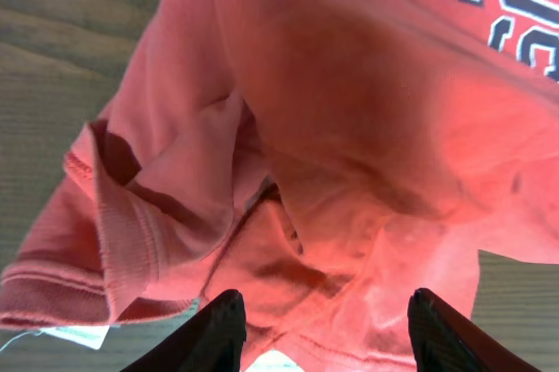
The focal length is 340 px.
Toward the white tag near <88, 336>, the cloth near <333, 141> must move in the image in this vertical direction: down.
In image coordinates, the gripper lies on the following side of the white tag near <88, 336>: right.
Relative to the cloth near <333, 141>, the white tag near <88, 336> is on the left in the image.
